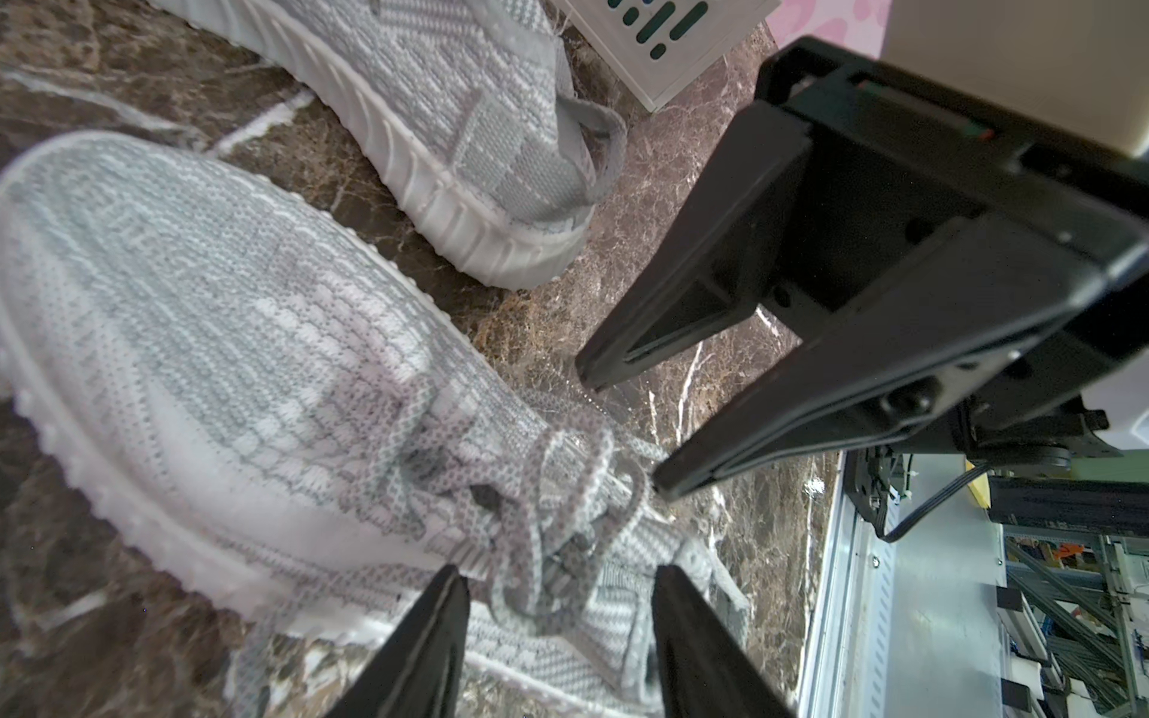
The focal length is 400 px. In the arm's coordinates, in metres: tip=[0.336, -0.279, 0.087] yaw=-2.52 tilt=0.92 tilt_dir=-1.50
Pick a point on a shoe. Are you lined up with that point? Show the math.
Shoe: pixel (273, 414)
Where the gripper would land if lowered straight down: (453, 545)
Error right in the image ≈ -0.062 m
Error up in the image ≈ 0.037 m
Image right, in the arm's axes = (cos(yaw), sin(yaw)) = (cos(-2.52), sin(-2.52)) = (-0.813, -0.582)
Image up, in the arm's axes = (-sin(yaw), cos(yaw)) = (0.582, -0.813)
Move = error right × image right + error up × image up = -0.062 × (-0.813, -0.582) + 0.037 × (0.582, -0.813) = (0.072, 0.006) m
New position = tip + move = (0.336, -0.279) + (0.072, 0.006) = (0.408, -0.273) m
Length of the move = √(0.072² + 0.006²) = 0.072 m
Lined up (within 0.02 m)? 0.072 ≥ 0.02, so no
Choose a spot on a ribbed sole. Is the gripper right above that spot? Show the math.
Ribbed sole: pixel (492, 248)
Where the gripper would land if lowered straight down: (453, 545)
Error right in the image ≈ -0.006 m (measured parallel to the ground, though from here the point appears right of the landing spot)
Error up in the image ≈ 0.099 m
Image right, in the arm's axes = (cos(yaw), sin(yaw)) = (cos(-2.52), sin(-2.52)) = (-0.813, -0.582)
Image up, in the arm's axes = (-sin(yaw), cos(yaw)) = (0.582, -0.813)
Move = error right × image right + error up × image up = -0.006 × (-0.813, -0.582) + 0.099 × (0.582, -0.813) = (0.062, -0.077) m
New position = tip + move = (0.336, -0.279) + (0.062, -0.077) = (0.398, -0.356) m
Length of the move = √(0.062² + (-0.077)²) = 0.099 m
Lined up (within 0.02 m)? 0.099 ≥ 0.02, so no
